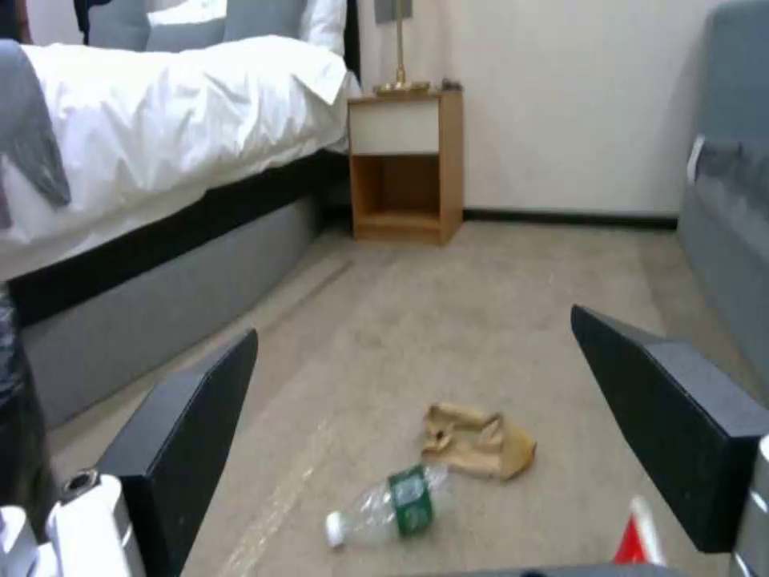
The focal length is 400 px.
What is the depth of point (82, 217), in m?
0.72
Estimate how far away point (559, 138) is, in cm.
157.4
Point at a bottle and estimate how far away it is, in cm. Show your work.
Position in the image: (399, 507)
Edge pixels: (326, 535), (447, 488)
Size in the image = √((447 − 326)² + (535 − 488)²) = 130 px
Actual size ≈ 17.5 cm
Distance from the camera = focal length × actual size / size in the image = 400 × 17.5 / 130 = 53.8 cm
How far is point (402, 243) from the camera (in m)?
1.62
